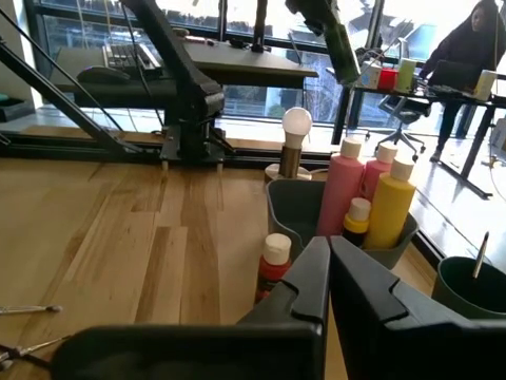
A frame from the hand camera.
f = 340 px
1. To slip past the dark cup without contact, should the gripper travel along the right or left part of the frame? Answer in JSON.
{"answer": "left"}
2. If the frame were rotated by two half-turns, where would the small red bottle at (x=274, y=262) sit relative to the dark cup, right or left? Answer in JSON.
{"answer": "left"}
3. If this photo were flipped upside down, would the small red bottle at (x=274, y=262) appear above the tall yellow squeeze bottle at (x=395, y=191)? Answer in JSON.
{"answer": "yes"}
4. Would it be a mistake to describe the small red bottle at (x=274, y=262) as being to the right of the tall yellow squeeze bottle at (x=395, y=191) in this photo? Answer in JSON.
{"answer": "yes"}
